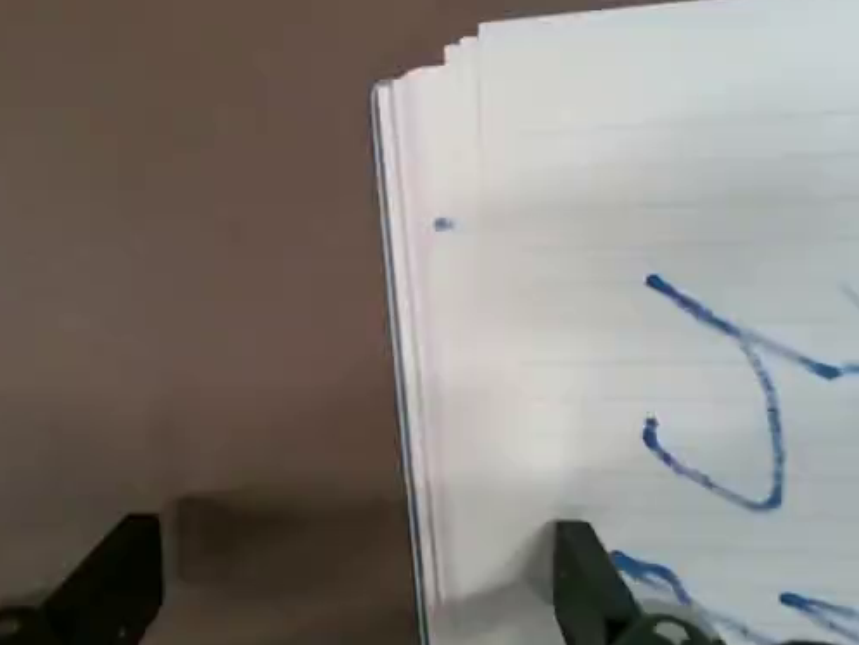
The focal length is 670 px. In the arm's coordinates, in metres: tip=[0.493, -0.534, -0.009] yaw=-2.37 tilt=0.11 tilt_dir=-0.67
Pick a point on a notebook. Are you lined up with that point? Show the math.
Notebook: at (664, 218)
Spot straight below the gripper: (361, 528)
Error right in the picture ≈ 0.063 m
Error up in the picture ≈ 0.069 m
Picture right, in the arm's axes = (cos(yaw), sin(yaw)) = (cos(-2.37), sin(-2.37)) = (-0.717, -0.697)
Picture up, in the arm's axes = (-sin(yaw), cos(yaw)) = (0.697, -0.717)
Move = error right × picture right + error up × picture up = 0.063 × (-0.717, -0.697) + 0.069 × (0.697, -0.717) = (0.003, -0.093) m
Target = tip + move = (0.493, -0.534) + (0.003, -0.093) = (0.496, -0.627) m
Distance to move = √(0.003² + (-0.093)²) = 0.093 m
Lined up (within 0.02 m)? 0.093 ≥ 0.02, so no
